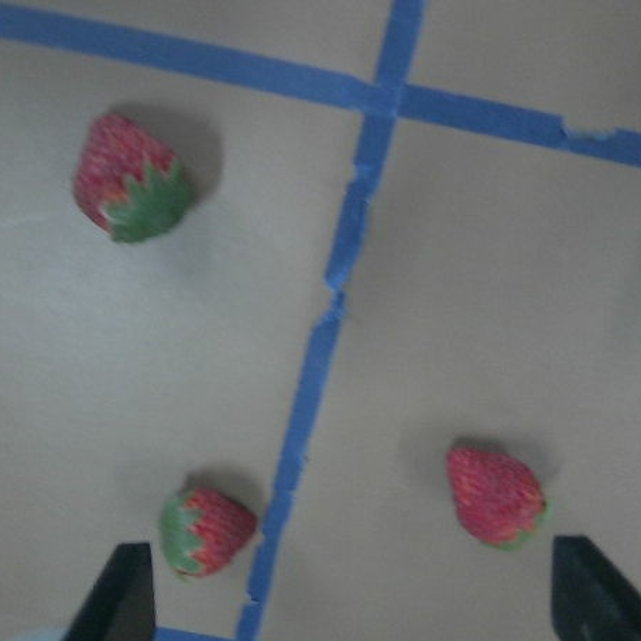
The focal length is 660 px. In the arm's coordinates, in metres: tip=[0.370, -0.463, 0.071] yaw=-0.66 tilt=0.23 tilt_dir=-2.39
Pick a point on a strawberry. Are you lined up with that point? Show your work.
Strawberry: at (132, 188)
Spot straight below the gripper: (341, 408)
Offset right in the image ≈ -0.058 m
Offset up in the image ≈ 0.084 m
Image right, in the arm's axes = (cos(yaw), sin(yaw)) = (cos(-0.66), sin(-0.66)) = (0.790, -0.613)
Image up, in the arm's axes = (-sin(yaw), cos(yaw)) = (0.613, 0.790)
Move = offset right × image right + offset up × image up = -0.058 × (0.790, -0.613) + 0.084 × (0.613, 0.790) = (0.006, 0.102) m
New position = tip + move = (0.370, -0.463) + (0.006, 0.102) = (0.376, -0.361) m
Distance to move = √(0.006² + 0.102²) = 0.102 m
Lined up (within 0.02 m)? 0.102 ≥ 0.02, so no
